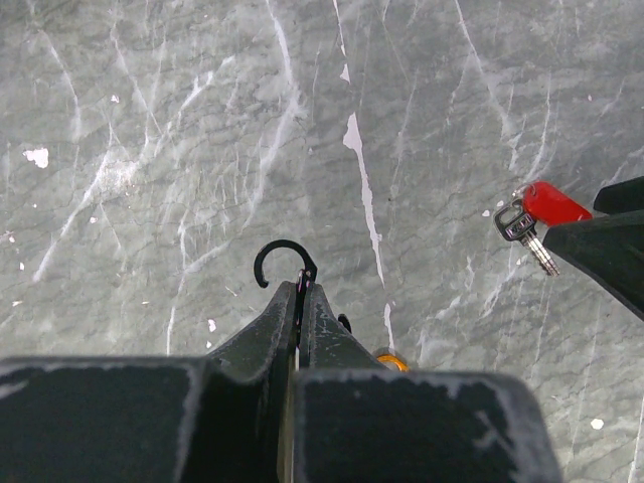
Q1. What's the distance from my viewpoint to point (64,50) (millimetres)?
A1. about 221 mm

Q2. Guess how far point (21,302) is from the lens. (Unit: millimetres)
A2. about 218 mm

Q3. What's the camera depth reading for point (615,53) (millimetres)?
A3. about 241 mm

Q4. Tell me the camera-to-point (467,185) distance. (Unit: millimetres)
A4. about 234 mm

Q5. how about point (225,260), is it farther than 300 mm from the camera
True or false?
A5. false

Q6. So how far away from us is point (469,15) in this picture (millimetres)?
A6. about 236 mm

